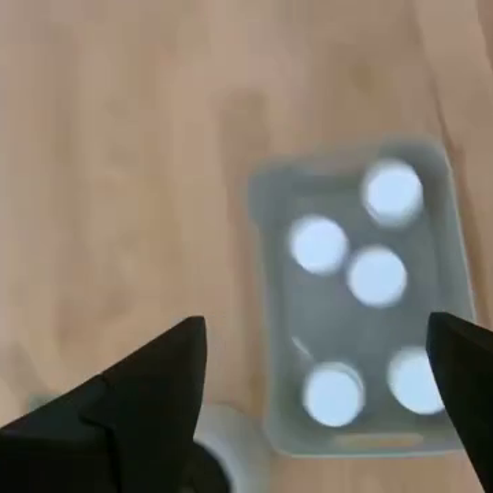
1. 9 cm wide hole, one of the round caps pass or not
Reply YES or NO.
YES.
